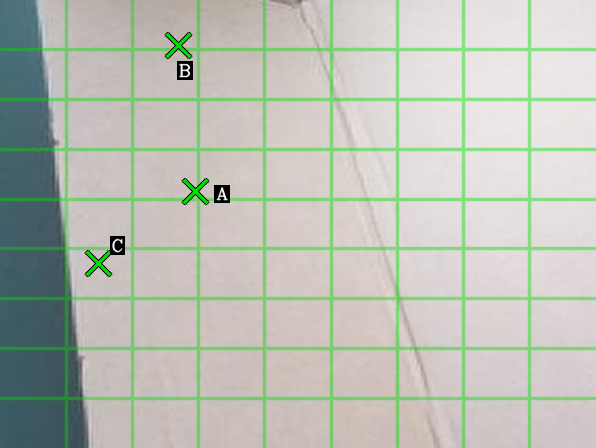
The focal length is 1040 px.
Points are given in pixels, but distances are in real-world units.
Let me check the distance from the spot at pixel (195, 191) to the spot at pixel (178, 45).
5.8 cm
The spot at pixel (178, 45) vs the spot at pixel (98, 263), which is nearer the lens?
the spot at pixel (98, 263)
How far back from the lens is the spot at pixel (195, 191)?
31.3 cm
